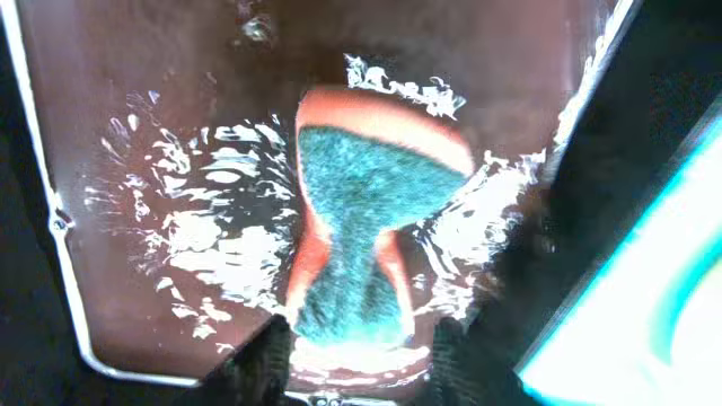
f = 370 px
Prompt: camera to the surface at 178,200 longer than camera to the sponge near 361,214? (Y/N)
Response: Y

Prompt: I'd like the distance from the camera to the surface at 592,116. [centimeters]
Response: about 11.5 centimeters

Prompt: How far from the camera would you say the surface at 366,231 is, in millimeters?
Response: about 105 millimeters

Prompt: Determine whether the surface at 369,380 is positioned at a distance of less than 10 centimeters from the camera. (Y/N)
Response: N

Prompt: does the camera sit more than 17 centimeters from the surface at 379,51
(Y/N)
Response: N

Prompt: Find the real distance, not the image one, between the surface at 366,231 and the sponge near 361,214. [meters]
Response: about 0.006 meters

